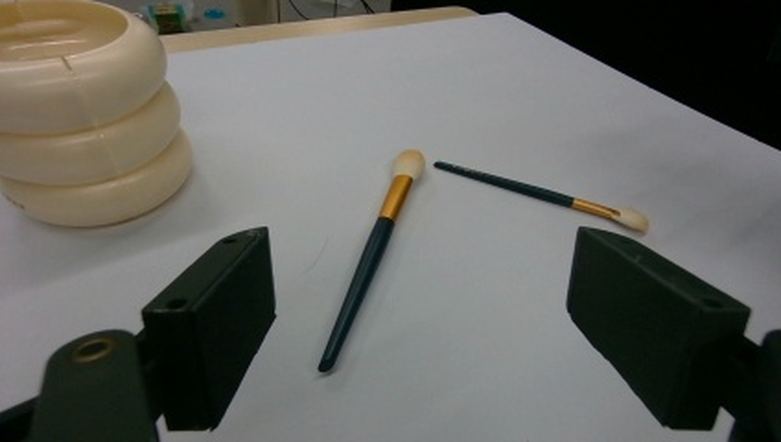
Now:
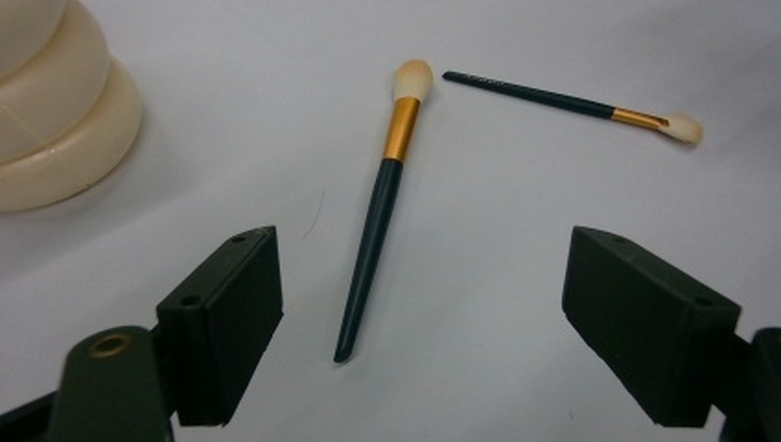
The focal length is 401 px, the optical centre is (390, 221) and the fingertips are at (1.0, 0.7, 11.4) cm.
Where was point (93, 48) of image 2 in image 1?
[170, 117]
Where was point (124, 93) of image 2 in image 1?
[182, 152]
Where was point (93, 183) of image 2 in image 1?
[141, 213]
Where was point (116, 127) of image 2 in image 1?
[170, 174]
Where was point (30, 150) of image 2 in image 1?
[109, 176]
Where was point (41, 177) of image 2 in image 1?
[106, 199]
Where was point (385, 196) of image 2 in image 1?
[378, 244]
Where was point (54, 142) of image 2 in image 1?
[126, 174]
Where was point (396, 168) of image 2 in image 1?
[388, 225]
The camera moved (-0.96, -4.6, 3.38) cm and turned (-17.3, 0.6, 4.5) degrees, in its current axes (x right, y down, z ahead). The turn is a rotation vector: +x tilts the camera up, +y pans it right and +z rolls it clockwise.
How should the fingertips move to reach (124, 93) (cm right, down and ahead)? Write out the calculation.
Match in image 1: (182, 152)
Lens distortion: small
With the camera's turn undone = (182, 152) rotated by (17.3, -0.6, -4.5) degrees = (145, 35)
Disparity in y = 35 - 93 = -58 px
Pixels from centre = 35 - 221 = -186 px
Depth = (focal length * move down - pixels from centre * move ahead) / disparity = (401 * (-4.6) - (-186) * 3.38) / (-58) = (-1844.6 - (-628.68)) / (-58) = -1215.92 / (-58) = 21.0 cm
Right of the camera ≈ -14.1 cm
Down from the camera ≈ -6.8 cm
Offset = (right, down, depth) - fingertips = (-14.1, -6.8, 21.0) - (1.0, 0.7, 11.4) = (-15.1, -7.5, 9.6) cm
Would closing now pinch that exact spot? no
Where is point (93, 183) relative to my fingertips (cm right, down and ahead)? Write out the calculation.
Match in image 1: (141, 213)
Lens distortion: small
With the camera's turn undone = (141, 213) rotated by (17.3, -0.6, -4.5) degrees = (119, 108)
Disparity in y = 108 - 183 = -75 px
Pixels from centre = 108 - 221 = -113 px
Depth = (focal length * move down - pixels from centre * move ahead) / disparity = (401 * (-4.6) - (-113) * 3.38) / (-75) = (-1844.6 - (-381.94)) / (-75) = -1462.66 / (-75) = 19.5 cm
Right of the camera ≈ -14.6 cm
Down from the camera ≈ -1.9 cm
Offset = (right, down, depth) - fingertips = (-14.6, -1.9, 19.5) - (1.0, 0.7, 11.4) = (-15.6, -2.6, 8.1) cm
Would closing now pinch that exact spot? no
